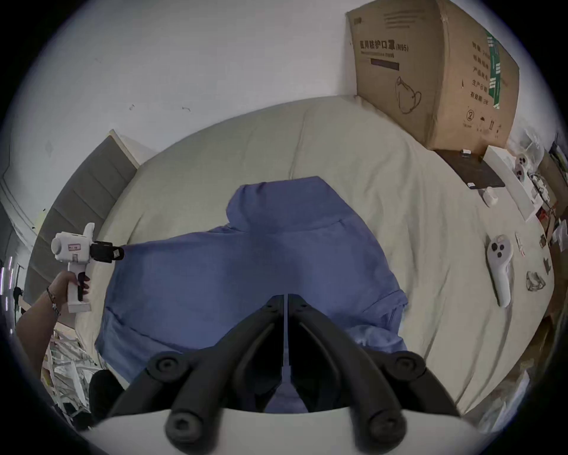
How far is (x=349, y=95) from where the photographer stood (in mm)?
649

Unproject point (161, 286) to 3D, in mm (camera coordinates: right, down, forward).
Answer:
(-239, 116, 260)

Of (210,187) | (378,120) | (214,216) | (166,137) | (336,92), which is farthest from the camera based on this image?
(166,137)

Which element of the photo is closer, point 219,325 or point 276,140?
point 219,325

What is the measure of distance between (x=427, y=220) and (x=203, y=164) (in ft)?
2.000

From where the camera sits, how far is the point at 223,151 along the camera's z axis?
50.3cm

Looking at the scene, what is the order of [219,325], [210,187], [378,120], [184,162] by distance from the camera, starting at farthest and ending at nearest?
[184,162] → [378,120] → [210,187] → [219,325]

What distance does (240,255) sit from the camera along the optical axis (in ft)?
0.858

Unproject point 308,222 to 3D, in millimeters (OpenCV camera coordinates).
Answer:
(40, -9, 267)

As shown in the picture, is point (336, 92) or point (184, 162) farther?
point (336, 92)

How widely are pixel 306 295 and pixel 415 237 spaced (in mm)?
193

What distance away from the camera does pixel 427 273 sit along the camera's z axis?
0.179 metres

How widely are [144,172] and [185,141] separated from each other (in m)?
0.304

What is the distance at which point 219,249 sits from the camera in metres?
0.277

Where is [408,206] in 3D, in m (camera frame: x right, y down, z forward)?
(0.223, -0.039, 0.245)

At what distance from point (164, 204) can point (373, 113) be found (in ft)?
2.598

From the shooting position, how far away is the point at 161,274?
27.6 centimetres

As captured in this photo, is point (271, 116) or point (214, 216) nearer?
point (214, 216)

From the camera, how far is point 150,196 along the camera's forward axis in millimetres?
486

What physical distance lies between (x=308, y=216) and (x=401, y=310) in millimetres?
197

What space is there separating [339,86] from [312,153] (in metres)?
0.650

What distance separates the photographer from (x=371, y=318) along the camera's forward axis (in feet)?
0.567

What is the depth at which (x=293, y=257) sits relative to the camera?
24.0 cm
